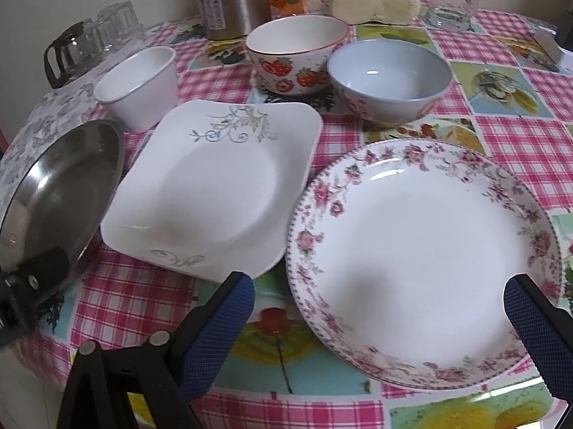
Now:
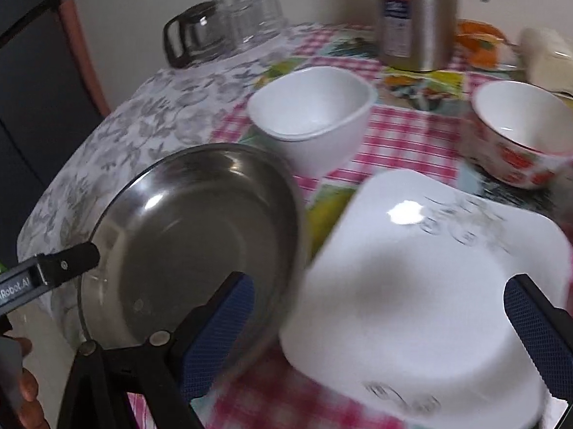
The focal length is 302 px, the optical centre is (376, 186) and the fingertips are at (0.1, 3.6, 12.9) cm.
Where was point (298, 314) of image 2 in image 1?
[110, 213]
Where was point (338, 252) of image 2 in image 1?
[139, 168]
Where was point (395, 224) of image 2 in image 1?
[186, 141]
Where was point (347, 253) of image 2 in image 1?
[147, 168]
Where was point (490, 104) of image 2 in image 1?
[261, 36]
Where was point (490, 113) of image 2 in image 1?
[258, 41]
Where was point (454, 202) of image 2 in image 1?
[229, 113]
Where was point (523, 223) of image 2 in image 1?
[281, 113]
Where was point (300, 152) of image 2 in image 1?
[124, 110]
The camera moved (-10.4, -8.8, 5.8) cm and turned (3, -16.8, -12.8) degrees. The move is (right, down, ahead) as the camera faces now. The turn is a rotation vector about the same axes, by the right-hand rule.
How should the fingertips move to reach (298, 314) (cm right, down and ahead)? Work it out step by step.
In image 1: (110, 213)
Lens distortion: too large to triangulate
Estimated depth ≈ 16.3 cm
Right of the camera ≈ -4.7 cm
Down from the camera ≈ 7.6 cm
Offset = (right, down, depth) − fingertips = (-4.7, 7.6, 16.3) − (0.1, 3.6, 12.9) = (-4.8, 4.0, 3.4) cm
Between the fingers? no
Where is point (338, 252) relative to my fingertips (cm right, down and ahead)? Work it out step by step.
In image 1: (139, 168)
Lens distortion: too large to triangulate
Estimated depth ≈ 20.0 cm
Right of the camera ≈ -2.6 cm
Down from the camera ≈ 4.5 cm
Offset = (right, down, depth) − fingertips = (-2.6, 4.5, 20.0) − (0.1, 3.6, 12.9) = (-2.7, 0.9, 7.1) cm
Between the fingers? no
